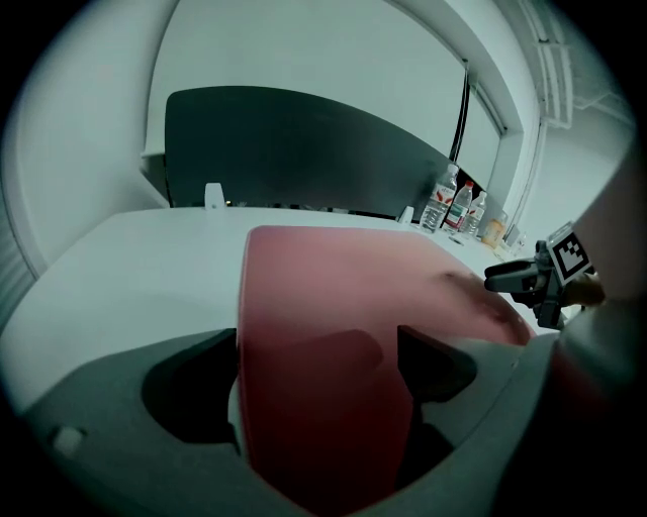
What distance separates point (302, 304) from the camera (meters)? A rough figure will do.
Answer: 0.13 m
Point (418, 143): how much farther than point (194, 201) (meters)? A rough figure will do.
Answer: 0.05 m
Which is nearer in depth, point (451, 307) or point (224, 227)?
Answer: Point (451, 307)
distance camera point (417, 322)
Report lengths in meters. A rough figure will do.
Answer: 0.14 m
How far does point (302, 304) sit from point (451, 307) (meters)? A rough figure will do.
Answer: 0.19 m
Give me the range from the camera to point (184, 275). Report lengths in meters. A rough figure will do.
Answer: 0.13 m
